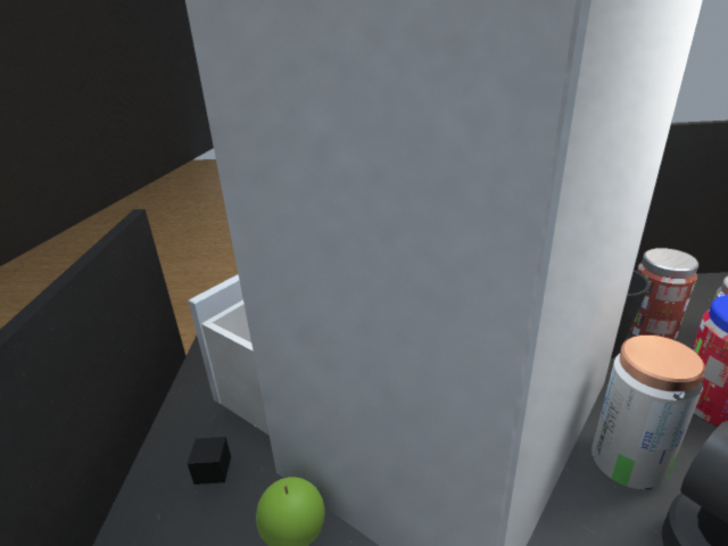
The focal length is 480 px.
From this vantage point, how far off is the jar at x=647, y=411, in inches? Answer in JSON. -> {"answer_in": 17.2}
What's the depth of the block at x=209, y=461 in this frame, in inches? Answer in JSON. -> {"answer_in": 19.7}
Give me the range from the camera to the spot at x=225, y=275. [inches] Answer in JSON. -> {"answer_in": 109.5}
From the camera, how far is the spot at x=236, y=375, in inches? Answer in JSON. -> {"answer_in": 21.3}
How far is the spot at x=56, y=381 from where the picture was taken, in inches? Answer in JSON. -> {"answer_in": 21.9}
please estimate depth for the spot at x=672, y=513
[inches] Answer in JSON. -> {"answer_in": 16.9}
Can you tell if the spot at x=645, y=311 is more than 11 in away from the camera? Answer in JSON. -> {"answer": true}
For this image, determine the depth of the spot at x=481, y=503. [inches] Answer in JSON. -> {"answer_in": 13.1}
